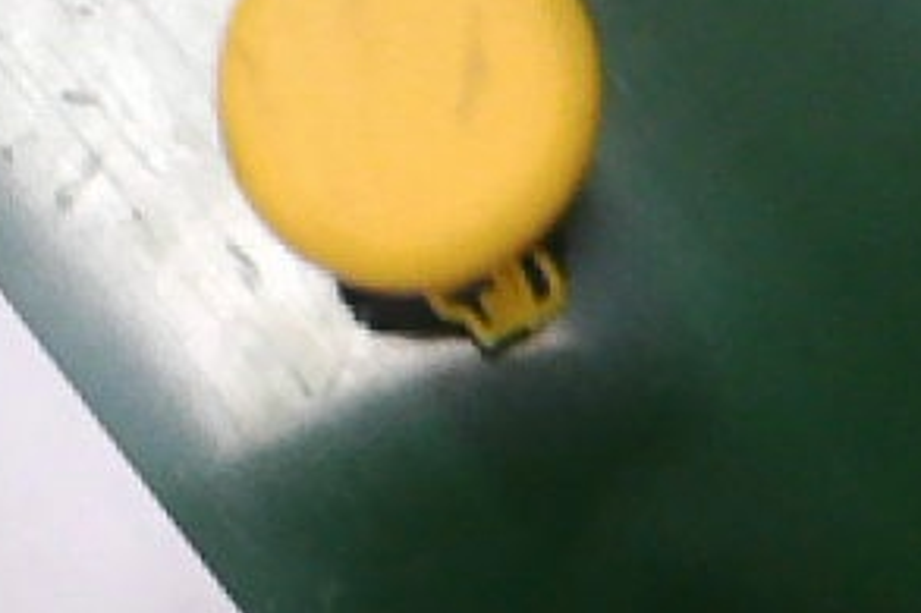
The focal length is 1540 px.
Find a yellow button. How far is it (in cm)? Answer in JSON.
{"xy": [413, 48], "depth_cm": 15.6}
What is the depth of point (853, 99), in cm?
21.8
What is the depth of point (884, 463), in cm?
21.8
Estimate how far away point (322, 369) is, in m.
0.23
